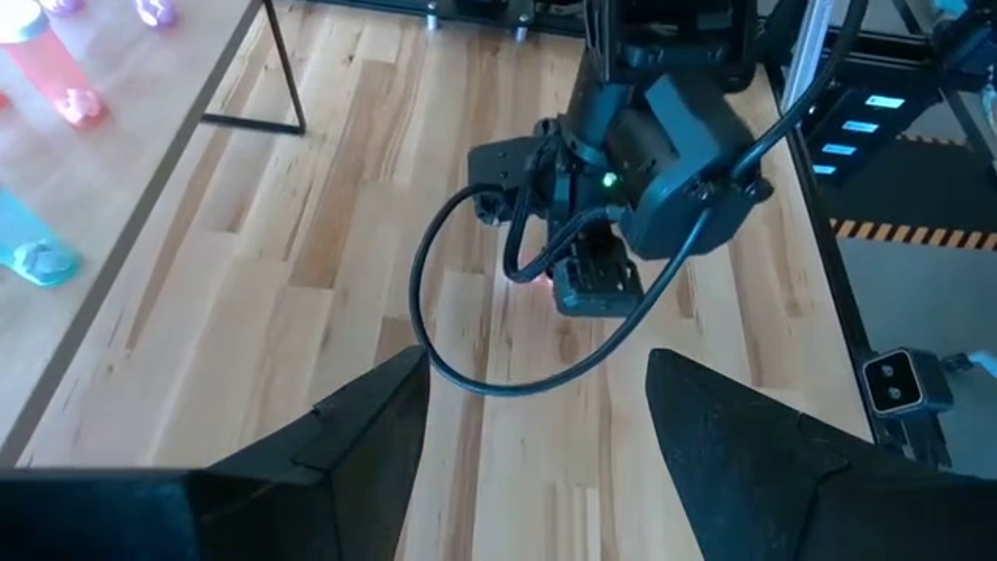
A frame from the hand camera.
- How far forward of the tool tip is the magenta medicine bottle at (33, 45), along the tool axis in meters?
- 0.177 m
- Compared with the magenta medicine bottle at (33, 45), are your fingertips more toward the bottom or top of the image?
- bottom
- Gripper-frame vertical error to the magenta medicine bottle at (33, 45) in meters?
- up by 0.082 m
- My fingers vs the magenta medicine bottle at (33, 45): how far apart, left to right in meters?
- left by 0.244 m
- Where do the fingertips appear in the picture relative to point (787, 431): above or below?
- above
